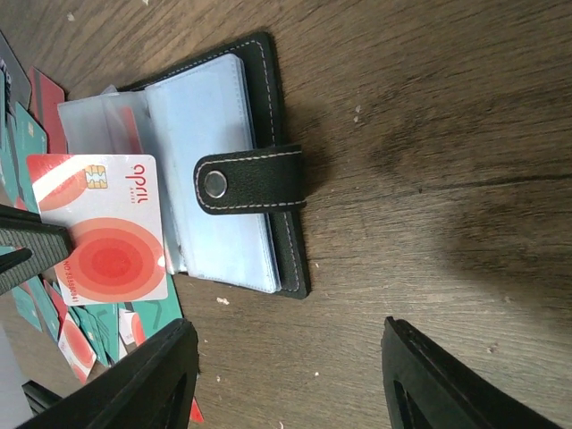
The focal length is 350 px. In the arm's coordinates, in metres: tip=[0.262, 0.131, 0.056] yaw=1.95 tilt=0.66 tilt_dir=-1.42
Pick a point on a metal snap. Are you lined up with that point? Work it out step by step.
Metal snap: at (215, 180)
Spot straight below the gripper: (363, 279)
Offset right in the picture ≈ -0.046 m
Offset up in the picture ≈ 0.037 m
Picture right, in the arm's axes = (cos(yaw), sin(yaw)) = (cos(1.95), sin(1.95)) = (-0.370, 0.929)
Picture up, in the arm's axes = (-sin(yaw), cos(yaw)) = (-0.929, -0.370)
Move = offset right * picture right + offset up * picture up = -0.046 * (-0.370, 0.929) + 0.037 * (-0.929, -0.370) = (-0.017, -0.056) m
New position = tip + move = (0.262, 0.131) + (-0.017, -0.056) = (0.245, 0.075) m
Distance to move = sqrt((-0.017)^2 + (-0.056)^2) = 0.059 m
Lined up (within 0.02 m)? 0.059 >= 0.02, so no
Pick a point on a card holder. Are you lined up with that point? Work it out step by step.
Card holder: at (263, 174)
Spot straight below the gripper: (363, 279)
Offset right in the picture ≈ -0.028 m
Offset up in the picture ≈ 0.039 m
Picture right, in the arm's axes = (cos(yaw), sin(yaw)) = (cos(1.95), sin(1.95)) = (-0.370, 0.929)
Picture up, in the arm's axes = (-sin(yaw), cos(yaw)) = (-0.929, -0.370)
Move = offset right * picture right + offset up * picture up = -0.028 * (-0.370, 0.929) + 0.039 * (-0.929, -0.370) = (-0.026, -0.040) m
New position = tip + move = (0.262, 0.131) + (-0.026, -0.040) = (0.236, 0.091) m
Distance to move = sqrt((-0.026)^2 + (-0.040)^2) = 0.048 m
Lined up (within 0.02 m)? 0.048 >= 0.02, so no
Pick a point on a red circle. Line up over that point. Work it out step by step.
Red circle: at (78, 343)
Spot straight below the gripper: (363, 279)
Offset right in the picture ≈ -0.296 m
Offset up in the picture ≈ -0.165 m
Picture right, in the arm's axes = (cos(yaw), sin(yaw)) = (cos(1.95), sin(1.95)) = (-0.370, 0.929)
Picture up, in the arm's axes = (-sin(yaw), cos(yaw)) = (-0.929, -0.370)
Move = offset right * picture right + offset up * picture up = -0.296 * (-0.370, 0.929) + (-0.165) * (-0.929, -0.370) = (0.263, -0.214) m
New position = tip + move = (0.262, 0.131) + (0.263, -0.214) = (0.525, -0.083) m
Distance to move = sqrt(0.263^2 + (-0.214)^2) = 0.339 m
Lined up before moving (within 0.02 m)? 0.339 >= 0.02, so no
